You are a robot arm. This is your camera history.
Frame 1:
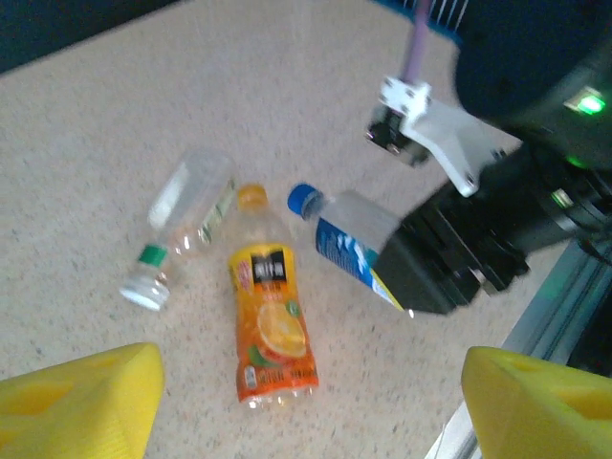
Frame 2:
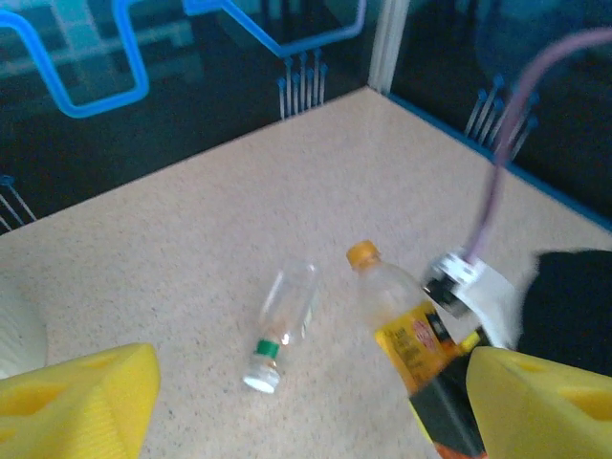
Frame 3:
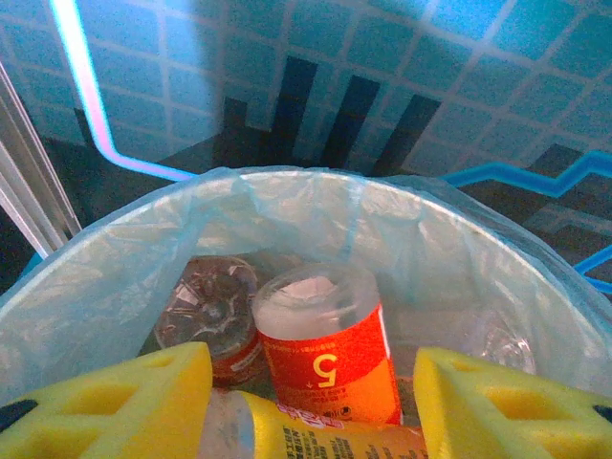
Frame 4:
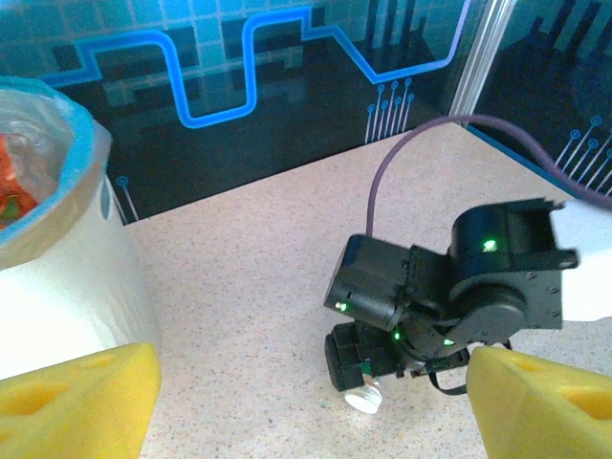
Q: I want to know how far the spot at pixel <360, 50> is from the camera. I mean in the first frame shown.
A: approx. 23.2 inches
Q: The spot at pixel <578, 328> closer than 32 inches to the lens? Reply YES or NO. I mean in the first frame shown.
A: YES
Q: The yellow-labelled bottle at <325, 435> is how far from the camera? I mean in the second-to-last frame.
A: approx. 4.5 inches
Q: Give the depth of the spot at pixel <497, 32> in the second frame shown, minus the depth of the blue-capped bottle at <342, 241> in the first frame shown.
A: 14.4 inches
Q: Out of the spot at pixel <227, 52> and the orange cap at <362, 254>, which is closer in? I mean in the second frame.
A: the orange cap at <362, 254>
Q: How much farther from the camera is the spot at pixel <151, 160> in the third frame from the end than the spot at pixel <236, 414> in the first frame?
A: 14.5 inches
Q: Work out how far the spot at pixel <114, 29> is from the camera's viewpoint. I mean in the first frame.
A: approx. 23.4 inches
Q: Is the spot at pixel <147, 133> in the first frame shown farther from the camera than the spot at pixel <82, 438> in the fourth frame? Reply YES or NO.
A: YES
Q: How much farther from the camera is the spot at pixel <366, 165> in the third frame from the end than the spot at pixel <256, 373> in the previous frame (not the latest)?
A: 20.9 inches
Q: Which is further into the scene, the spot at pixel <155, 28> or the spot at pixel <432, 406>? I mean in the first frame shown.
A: the spot at pixel <155, 28>
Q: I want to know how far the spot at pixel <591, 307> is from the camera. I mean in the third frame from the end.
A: approx. 6.1 inches
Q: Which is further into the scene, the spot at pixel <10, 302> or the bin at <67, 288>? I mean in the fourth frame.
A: the bin at <67, 288>
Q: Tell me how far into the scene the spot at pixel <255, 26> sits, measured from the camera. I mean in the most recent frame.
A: approx. 21.5 inches
